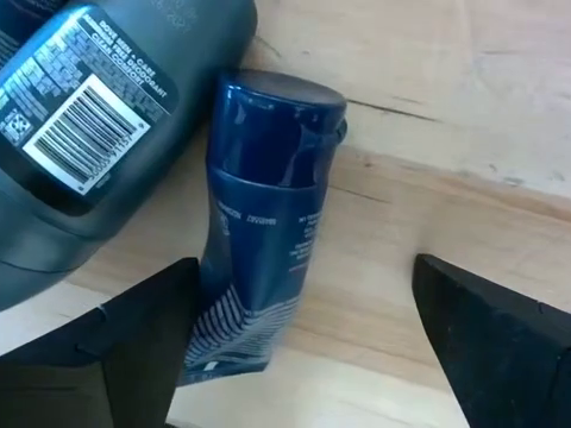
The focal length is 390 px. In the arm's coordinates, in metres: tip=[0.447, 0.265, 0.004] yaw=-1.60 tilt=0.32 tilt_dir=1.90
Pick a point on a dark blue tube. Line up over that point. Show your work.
Dark blue tube: at (261, 226)
Going straight down, the gripper lands at: (321, 261)
Error right in the image ≈ -0.009 m
Error up in the image ≈ 0.026 m
Image right, in the arm's axes = (cos(yaw), sin(yaw)) = (cos(-1.60), sin(-1.60)) = (-0.029, -1.000)
Image up, in the arm's axes = (-sin(yaw), cos(yaw)) = (1.000, -0.029)
Move = error right × image right + error up × image up = -0.009 × (-0.029, -1.000) + 0.026 × (1.000, -0.029) = (0.026, 0.008) m
New position = tip + move = (0.447, 0.265) + (0.026, 0.008) = (0.473, 0.273) m
Length of the move = √(0.026² + 0.008²) = 0.027 m
Lined up before the move (within 0.02 m)? 0.027 ≥ 0.02, so no
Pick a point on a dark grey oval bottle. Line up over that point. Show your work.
Dark grey oval bottle: at (66, 142)
Going straight down, the gripper lands at: (321, 261)
Error right in the image ≈ -0.050 m
Error up in the image ≈ 0.043 m
Image right, in the arm's axes = (cos(yaw), sin(yaw)) = (cos(-1.60), sin(-1.60)) = (-0.029, -1.000)
Image up, in the arm's axes = (-sin(yaw), cos(yaw)) = (1.000, -0.029)
Move = error right × image right + error up × image up = -0.050 × (-0.029, -1.000) + 0.043 × (1.000, -0.029) = (0.044, 0.049) m
New position = tip + move = (0.447, 0.265) + (0.044, 0.049) = (0.491, 0.314) m
Length of the move = √(0.044² + 0.049²) = 0.066 m
Lined up before the move (within 0.02 m)? 0.066 ≥ 0.02, so no
